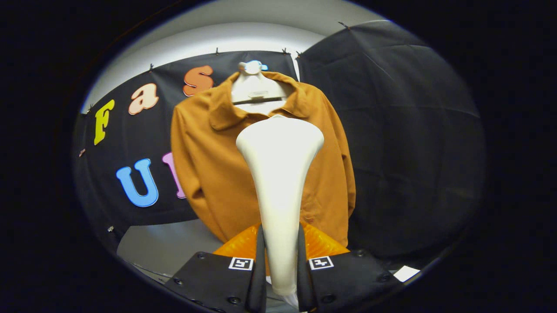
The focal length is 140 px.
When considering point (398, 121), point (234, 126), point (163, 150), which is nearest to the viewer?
point (234, 126)

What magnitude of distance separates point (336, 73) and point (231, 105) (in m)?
0.888

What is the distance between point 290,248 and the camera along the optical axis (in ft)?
0.341

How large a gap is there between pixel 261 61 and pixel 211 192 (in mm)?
1216

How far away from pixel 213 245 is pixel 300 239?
13.03 inches

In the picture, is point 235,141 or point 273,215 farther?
point 235,141

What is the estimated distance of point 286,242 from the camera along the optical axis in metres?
0.105

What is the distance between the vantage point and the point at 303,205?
0.366 metres

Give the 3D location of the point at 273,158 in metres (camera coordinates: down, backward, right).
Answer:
(-0.004, -0.123, -0.007)

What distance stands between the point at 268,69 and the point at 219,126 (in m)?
1.037

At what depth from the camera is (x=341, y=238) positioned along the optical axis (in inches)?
16.37

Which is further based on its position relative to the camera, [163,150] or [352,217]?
[352,217]

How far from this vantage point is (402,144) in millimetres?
498

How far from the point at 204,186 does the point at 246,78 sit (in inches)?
12.83

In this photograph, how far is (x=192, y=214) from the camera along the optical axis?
761mm

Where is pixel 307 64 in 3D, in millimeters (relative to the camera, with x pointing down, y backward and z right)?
(-1002, -966, 233)

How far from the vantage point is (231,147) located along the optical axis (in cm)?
29.9

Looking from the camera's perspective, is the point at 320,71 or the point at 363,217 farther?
the point at 320,71

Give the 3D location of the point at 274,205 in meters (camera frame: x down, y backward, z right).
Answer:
(0.042, -0.114, -0.006)

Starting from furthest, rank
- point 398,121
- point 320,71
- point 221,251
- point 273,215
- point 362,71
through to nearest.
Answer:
point 320,71, point 362,71, point 398,121, point 273,215, point 221,251

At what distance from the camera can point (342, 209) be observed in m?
0.409

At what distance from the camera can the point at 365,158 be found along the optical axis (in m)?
0.733

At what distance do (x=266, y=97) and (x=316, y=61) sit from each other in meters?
0.997
